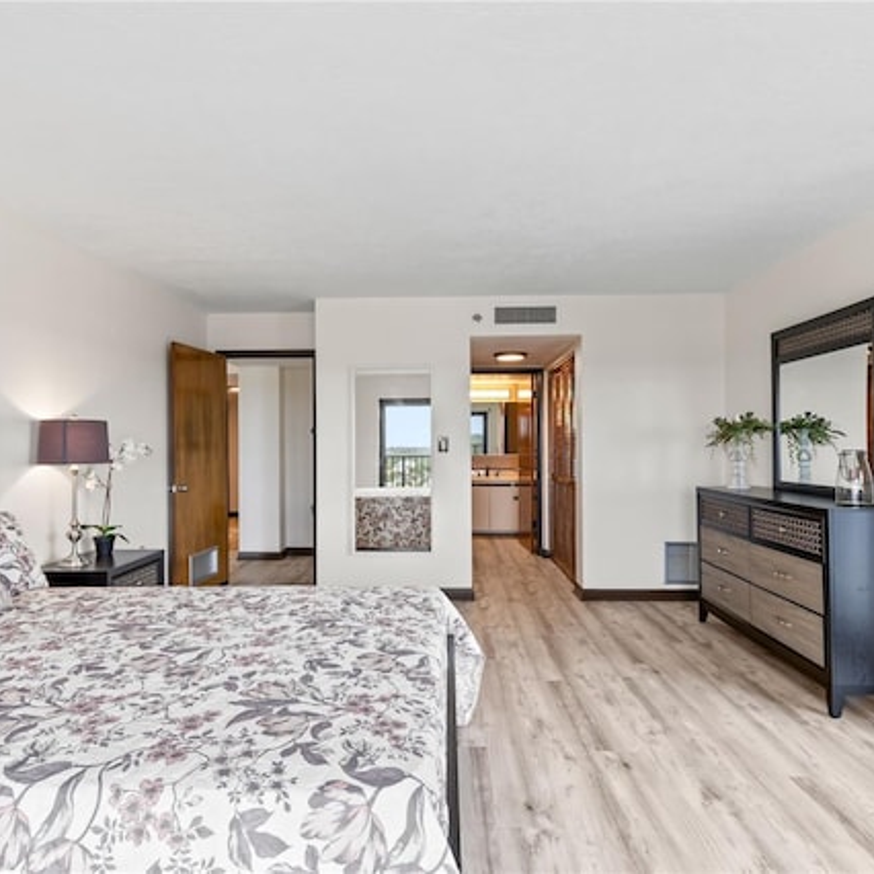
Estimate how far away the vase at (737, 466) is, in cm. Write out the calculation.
Endpoints: (737, 443), (737, 489)
True size ≈ 31.9 cm
Size in the image = 489 - 443 = 46 px
Focal length ≈ 640 px
Distance = focal length · true size / size in the image = 640 · 31.9 / 46 = 443.8 cm
